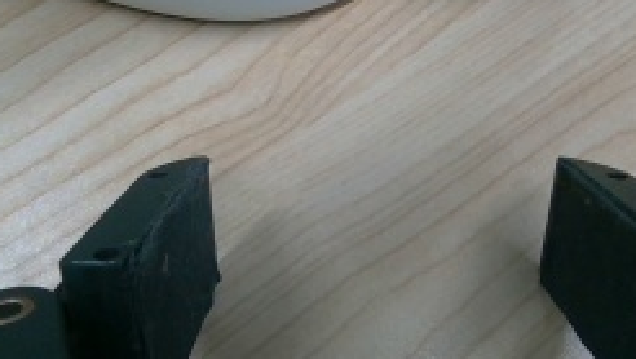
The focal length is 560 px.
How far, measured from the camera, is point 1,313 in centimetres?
6.4

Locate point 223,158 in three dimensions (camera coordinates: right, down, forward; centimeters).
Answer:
(-1.9, -0.4, 11.8)

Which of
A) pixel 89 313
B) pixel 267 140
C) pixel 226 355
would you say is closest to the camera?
pixel 89 313

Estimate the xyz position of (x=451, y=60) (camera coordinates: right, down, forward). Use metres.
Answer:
(0.031, -0.027, 0.129)

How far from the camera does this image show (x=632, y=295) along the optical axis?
66mm

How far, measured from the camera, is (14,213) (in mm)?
113

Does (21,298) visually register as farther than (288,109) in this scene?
No

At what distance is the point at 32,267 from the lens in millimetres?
107

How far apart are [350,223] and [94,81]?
0.218ft

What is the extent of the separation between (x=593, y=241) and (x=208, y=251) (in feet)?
0.190

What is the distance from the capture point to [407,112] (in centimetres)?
12.2

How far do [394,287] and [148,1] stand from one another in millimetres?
84

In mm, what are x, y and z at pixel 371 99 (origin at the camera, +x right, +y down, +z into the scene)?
(12, -17, 124)

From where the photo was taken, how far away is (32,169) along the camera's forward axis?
0.118 metres

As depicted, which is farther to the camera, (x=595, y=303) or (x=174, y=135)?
(x=174, y=135)

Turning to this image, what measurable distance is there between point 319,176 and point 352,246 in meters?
0.017

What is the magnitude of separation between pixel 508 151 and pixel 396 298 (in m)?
0.040

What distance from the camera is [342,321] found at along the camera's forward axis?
100 millimetres

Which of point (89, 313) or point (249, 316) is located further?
point (249, 316)

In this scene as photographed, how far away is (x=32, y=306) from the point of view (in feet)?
0.208

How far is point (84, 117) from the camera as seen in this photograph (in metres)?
0.124

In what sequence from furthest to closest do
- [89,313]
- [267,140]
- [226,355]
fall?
[267,140], [226,355], [89,313]

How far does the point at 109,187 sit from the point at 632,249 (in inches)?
3.70
